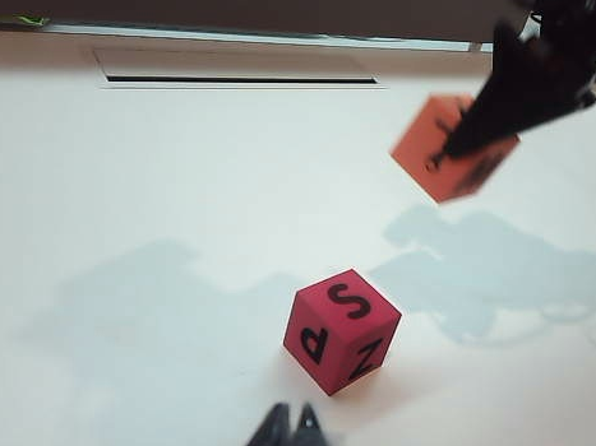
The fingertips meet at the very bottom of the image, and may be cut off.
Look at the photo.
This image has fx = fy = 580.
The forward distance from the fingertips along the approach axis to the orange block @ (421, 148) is 271 mm.
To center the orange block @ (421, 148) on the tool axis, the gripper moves 52 mm right and 72 mm down.
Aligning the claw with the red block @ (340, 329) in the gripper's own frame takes 1 mm right and 162 mm down.
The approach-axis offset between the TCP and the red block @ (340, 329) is 203 mm.
